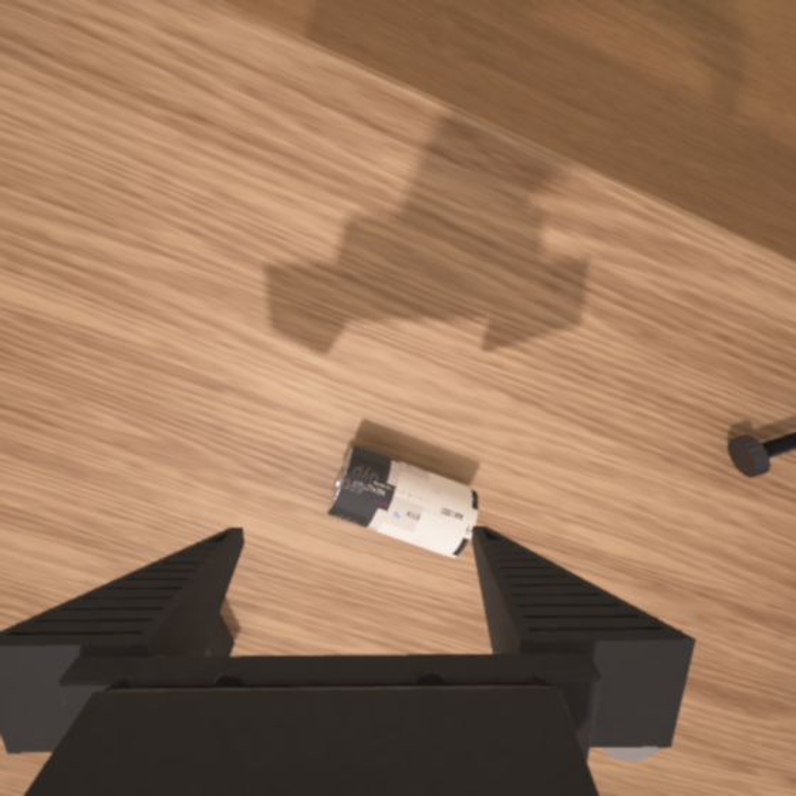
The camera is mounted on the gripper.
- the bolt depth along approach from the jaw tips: 75 millimetres
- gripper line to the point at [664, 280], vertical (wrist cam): up: 65 millimetres
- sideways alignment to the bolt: right: 173 millimetres
